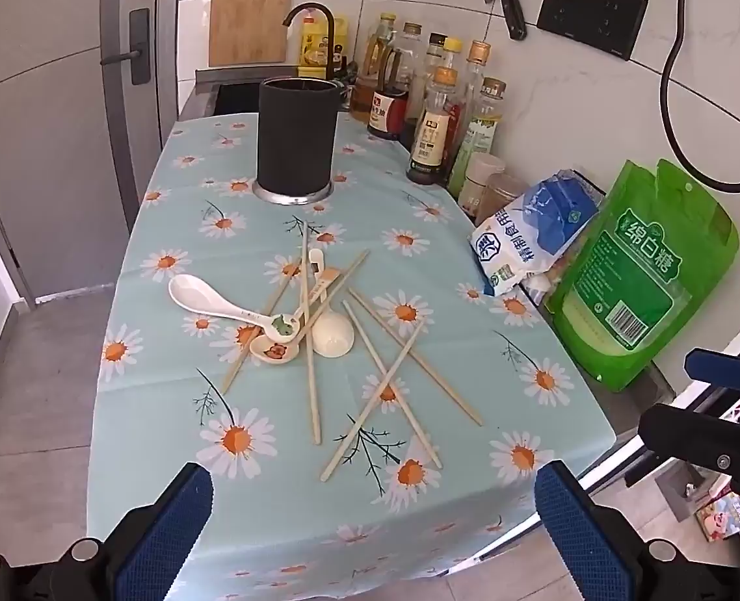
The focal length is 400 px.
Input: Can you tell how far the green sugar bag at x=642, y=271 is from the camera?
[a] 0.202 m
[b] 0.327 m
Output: b
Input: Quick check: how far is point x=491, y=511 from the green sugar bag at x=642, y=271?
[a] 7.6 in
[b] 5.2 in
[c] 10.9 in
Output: c
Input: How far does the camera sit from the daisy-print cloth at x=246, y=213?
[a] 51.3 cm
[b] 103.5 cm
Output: a
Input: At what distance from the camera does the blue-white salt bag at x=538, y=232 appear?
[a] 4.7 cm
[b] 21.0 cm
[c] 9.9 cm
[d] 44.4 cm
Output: d
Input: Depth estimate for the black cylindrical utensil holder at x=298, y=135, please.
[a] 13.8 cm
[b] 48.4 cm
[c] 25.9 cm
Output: b
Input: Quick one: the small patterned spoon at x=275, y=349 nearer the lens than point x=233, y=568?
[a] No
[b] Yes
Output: a
